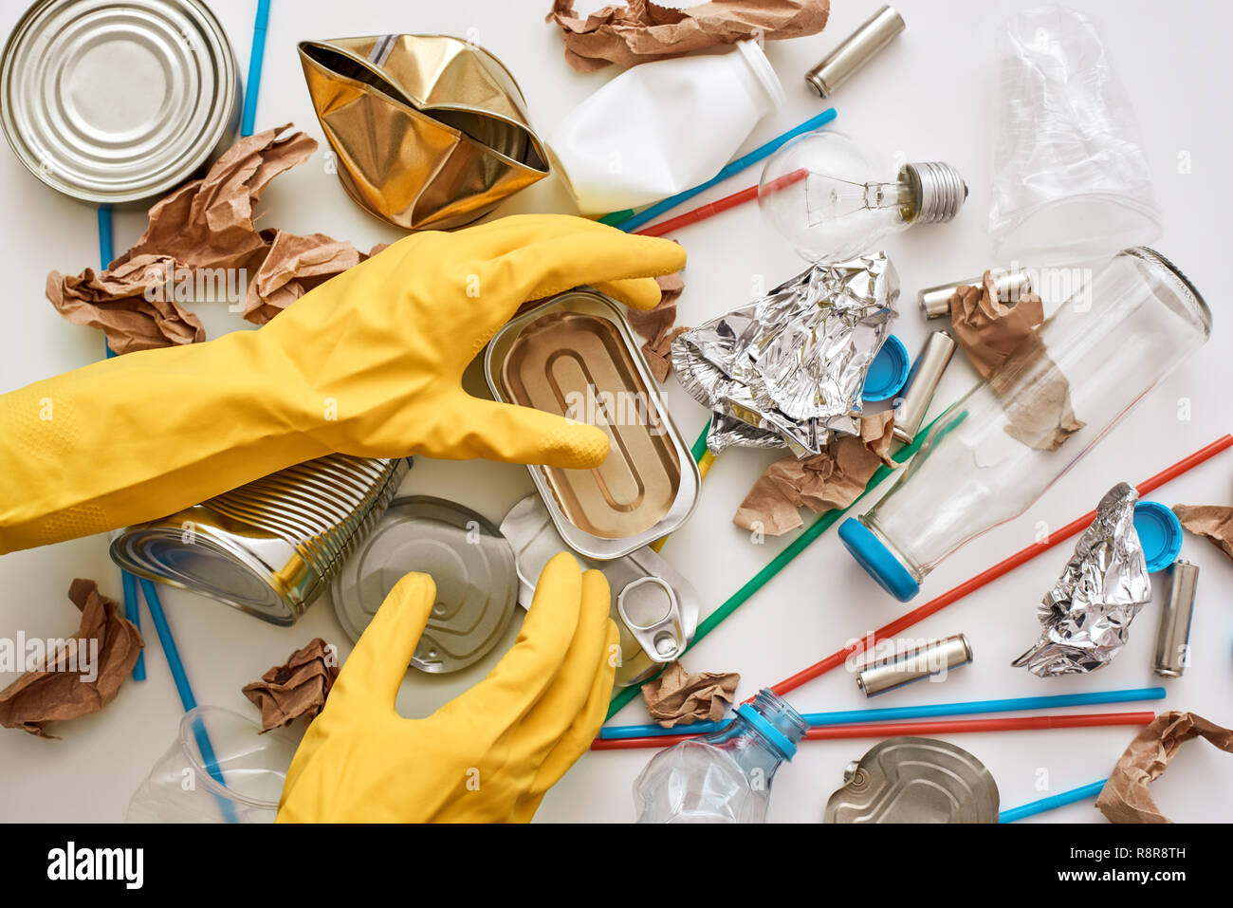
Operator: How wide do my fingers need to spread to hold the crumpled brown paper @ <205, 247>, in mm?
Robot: ~62mm
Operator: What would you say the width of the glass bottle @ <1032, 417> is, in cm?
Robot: ~6.6cm
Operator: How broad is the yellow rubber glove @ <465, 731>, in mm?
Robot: ~96mm
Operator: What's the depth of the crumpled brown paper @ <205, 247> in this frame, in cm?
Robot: ~46.6cm
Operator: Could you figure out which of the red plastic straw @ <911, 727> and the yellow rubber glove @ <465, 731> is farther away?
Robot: the red plastic straw
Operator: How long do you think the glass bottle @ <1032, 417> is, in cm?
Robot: ~18.1cm
